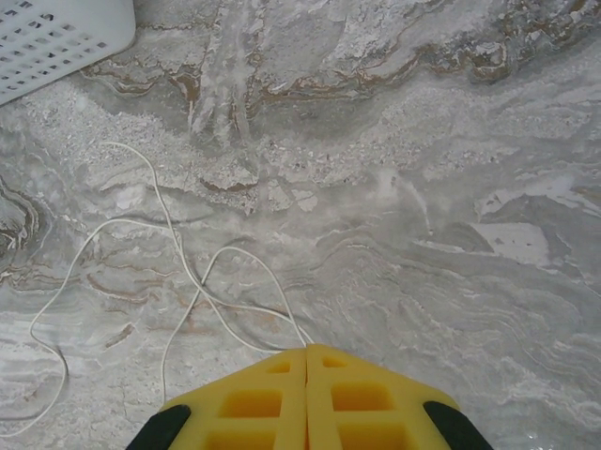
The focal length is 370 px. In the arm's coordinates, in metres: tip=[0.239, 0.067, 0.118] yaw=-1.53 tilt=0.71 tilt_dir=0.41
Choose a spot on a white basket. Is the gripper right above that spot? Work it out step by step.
White basket: pixel (51, 37)
Spot straight below the gripper: (365, 332)
Gap right in the picture ≈ -0.176 m
Gap up in the picture ≈ 0.181 m
Picture right, in the arm's axes = (cos(yaw), sin(yaw)) = (cos(-1.53), sin(-1.53)) = (0.041, -0.999)
Picture up, in the arm's axes = (-sin(yaw), cos(yaw)) = (0.999, 0.041)
Move = gap right × picture right + gap up × picture up = -0.176 × (0.041, -0.999) + 0.181 × (0.999, 0.041) = (0.174, 0.183) m
Target = tip + move = (0.239, 0.067) + (0.174, 0.183) = (0.413, 0.250) m
Distance to move = √(0.174² + 0.183²) = 0.253 m
Lined up (within 0.02 m)? 0.253 ≥ 0.02, so no
